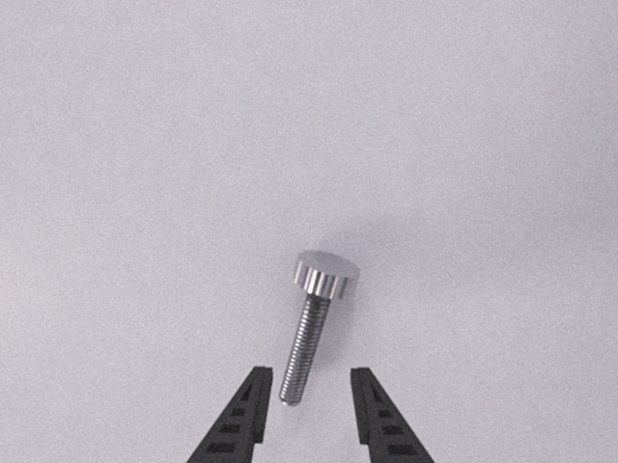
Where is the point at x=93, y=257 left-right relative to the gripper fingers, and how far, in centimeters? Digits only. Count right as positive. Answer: -7.0
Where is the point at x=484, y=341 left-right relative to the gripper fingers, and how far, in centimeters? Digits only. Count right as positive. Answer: 6.1
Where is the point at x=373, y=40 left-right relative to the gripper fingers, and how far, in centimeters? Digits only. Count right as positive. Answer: 1.7
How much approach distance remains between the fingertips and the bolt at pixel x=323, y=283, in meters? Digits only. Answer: 0.006
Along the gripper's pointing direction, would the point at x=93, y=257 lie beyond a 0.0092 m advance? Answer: Yes
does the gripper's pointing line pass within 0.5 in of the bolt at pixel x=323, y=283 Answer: No
